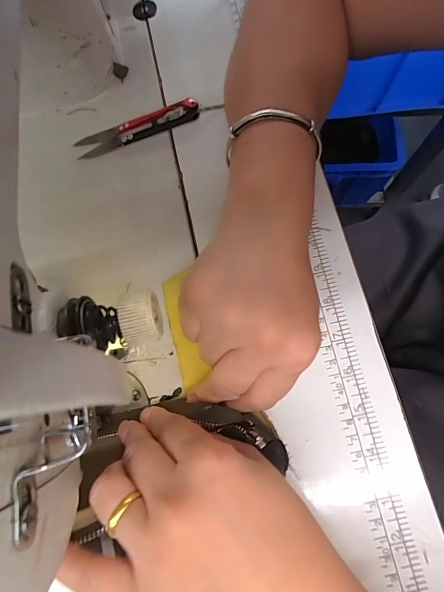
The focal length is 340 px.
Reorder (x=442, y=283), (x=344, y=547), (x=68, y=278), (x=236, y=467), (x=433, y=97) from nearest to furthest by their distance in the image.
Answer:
(x=236, y=467) < (x=344, y=547) < (x=68, y=278) < (x=442, y=283) < (x=433, y=97)

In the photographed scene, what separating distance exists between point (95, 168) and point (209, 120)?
0.103 m

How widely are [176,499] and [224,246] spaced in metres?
0.124

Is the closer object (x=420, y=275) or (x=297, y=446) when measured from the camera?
(x=297, y=446)

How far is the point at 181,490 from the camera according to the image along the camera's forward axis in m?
0.150

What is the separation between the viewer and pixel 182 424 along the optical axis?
0.190 meters

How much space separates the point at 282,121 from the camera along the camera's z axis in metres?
0.210

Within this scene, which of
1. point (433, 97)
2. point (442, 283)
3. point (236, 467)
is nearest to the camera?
point (236, 467)

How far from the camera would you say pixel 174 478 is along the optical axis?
0.518ft

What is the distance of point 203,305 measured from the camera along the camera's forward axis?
6.73 inches

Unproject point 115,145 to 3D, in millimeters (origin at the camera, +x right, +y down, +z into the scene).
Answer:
(-89, -126, 288)

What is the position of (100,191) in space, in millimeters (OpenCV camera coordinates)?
(-99, -85, 280)

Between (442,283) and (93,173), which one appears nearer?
(93,173)

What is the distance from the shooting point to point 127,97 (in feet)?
0.997

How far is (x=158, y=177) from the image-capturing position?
0.279m

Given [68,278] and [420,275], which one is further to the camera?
[420,275]

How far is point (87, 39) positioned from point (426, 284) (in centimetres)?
38.4

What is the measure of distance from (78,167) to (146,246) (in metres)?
0.091

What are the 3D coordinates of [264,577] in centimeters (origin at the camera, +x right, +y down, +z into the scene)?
(1.8, 11.9, 14.6)

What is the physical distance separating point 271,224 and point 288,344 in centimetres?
7.0

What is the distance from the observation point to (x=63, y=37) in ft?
0.808

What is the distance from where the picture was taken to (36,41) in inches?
9.63
